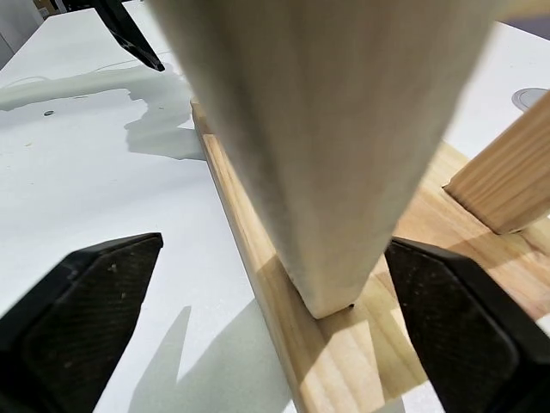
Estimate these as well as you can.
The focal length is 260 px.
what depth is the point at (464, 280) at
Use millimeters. 64 millimeters.
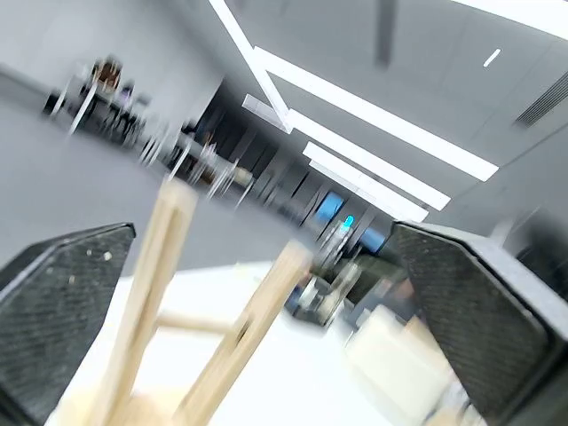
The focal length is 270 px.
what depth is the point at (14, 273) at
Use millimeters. 63 millimeters.
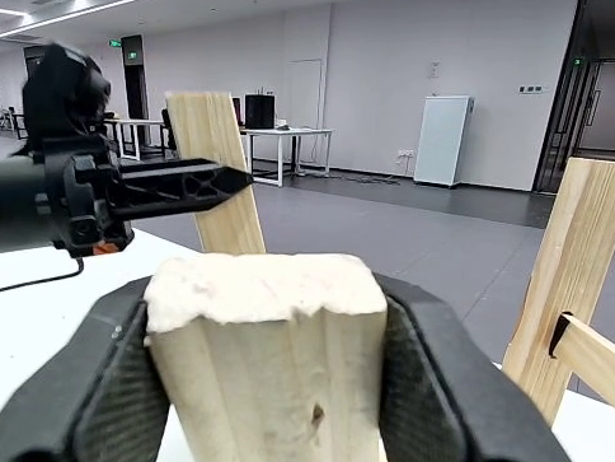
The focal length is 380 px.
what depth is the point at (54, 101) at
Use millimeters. 192 millimeters.
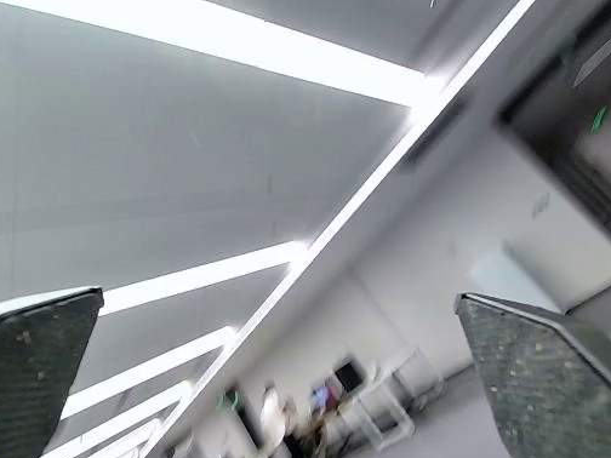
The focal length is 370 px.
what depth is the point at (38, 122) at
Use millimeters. 1442 millimeters.
